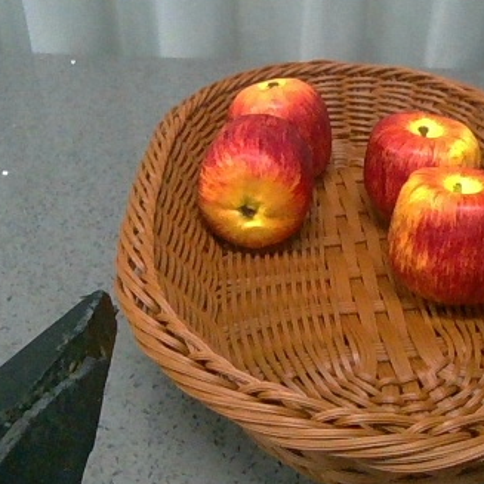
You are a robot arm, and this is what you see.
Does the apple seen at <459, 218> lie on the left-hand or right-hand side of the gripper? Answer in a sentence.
The side of the gripper that the apple seen at <459, 218> is on is the right.
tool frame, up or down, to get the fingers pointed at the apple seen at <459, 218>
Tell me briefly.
It's down.
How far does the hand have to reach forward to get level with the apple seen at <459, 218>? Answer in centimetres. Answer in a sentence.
Along the gripper's pointing direction, the apple seen at <459, 218> lies ahead of the fingertips by 14.7cm.
